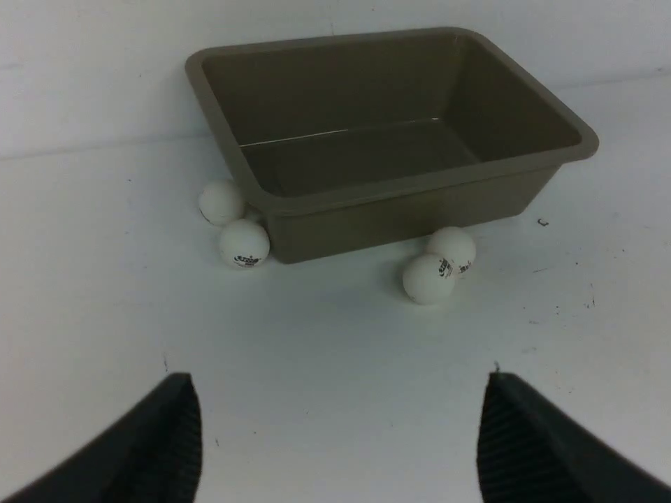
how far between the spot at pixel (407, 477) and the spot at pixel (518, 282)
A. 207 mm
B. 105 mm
A.
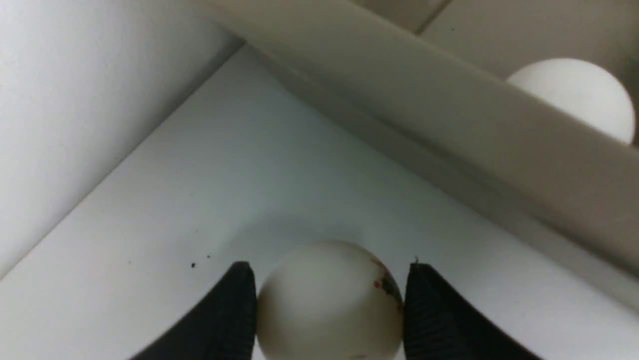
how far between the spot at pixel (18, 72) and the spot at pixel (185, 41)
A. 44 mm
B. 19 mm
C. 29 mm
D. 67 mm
D.
